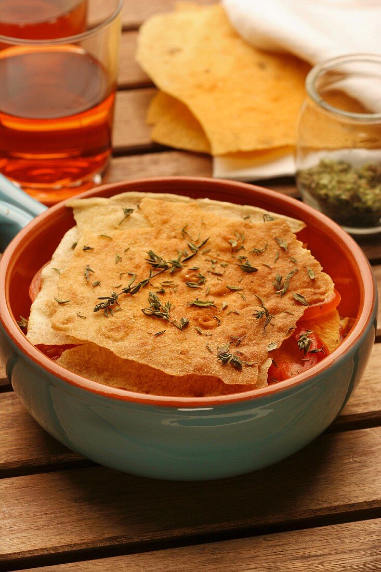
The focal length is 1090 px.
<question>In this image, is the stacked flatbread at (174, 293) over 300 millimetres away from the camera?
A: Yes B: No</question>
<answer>A: Yes</answer>
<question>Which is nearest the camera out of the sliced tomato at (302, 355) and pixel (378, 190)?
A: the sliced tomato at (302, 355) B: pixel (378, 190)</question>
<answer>A: the sliced tomato at (302, 355)</answer>
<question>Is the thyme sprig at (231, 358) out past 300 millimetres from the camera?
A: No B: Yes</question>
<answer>B: Yes</answer>
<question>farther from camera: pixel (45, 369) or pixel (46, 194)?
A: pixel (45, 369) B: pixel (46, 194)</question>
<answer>B: pixel (46, 194)</answer>
